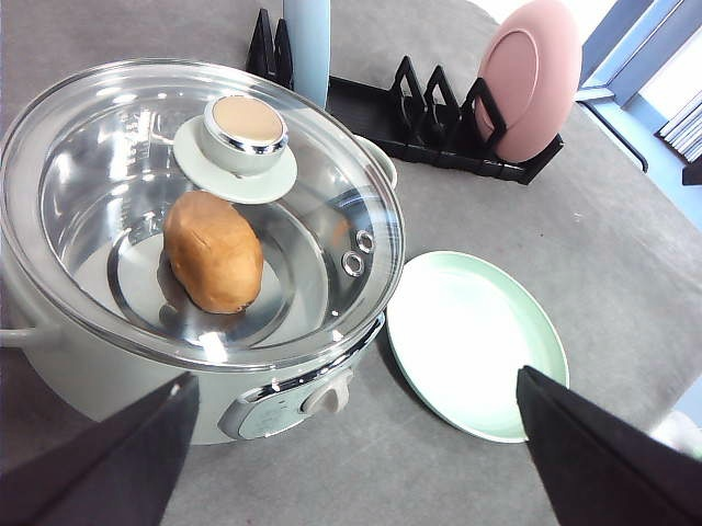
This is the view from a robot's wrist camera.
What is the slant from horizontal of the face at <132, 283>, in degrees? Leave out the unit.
12
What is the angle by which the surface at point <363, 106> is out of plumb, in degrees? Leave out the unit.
88
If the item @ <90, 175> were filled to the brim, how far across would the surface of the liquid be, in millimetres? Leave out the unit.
225
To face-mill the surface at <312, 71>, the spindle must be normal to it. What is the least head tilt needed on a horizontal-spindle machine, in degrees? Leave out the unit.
7
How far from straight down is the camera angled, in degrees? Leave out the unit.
42
